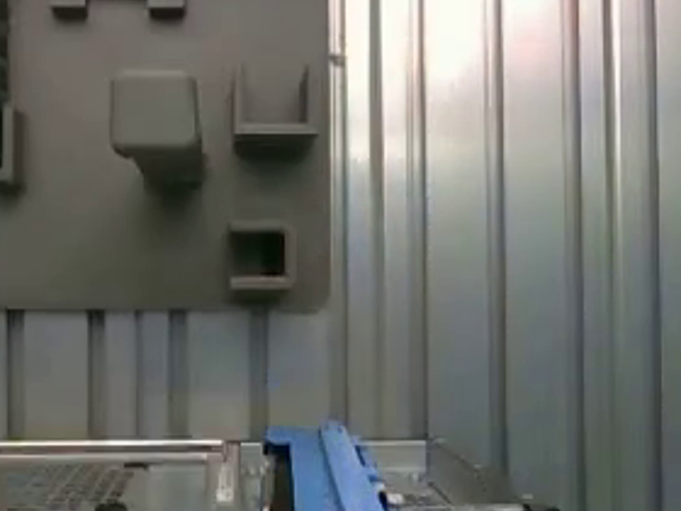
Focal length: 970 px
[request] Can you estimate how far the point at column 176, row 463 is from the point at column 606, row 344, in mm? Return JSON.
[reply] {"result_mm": 226}
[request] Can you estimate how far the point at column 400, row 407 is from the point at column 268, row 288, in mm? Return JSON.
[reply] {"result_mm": 98}
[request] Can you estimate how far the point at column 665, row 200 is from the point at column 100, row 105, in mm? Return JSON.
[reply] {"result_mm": 284}
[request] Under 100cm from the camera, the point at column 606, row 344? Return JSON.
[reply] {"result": true}
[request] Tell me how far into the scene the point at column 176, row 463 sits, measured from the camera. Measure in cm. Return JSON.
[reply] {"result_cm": 39.2}
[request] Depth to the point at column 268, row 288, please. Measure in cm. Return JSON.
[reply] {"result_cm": 42.9}
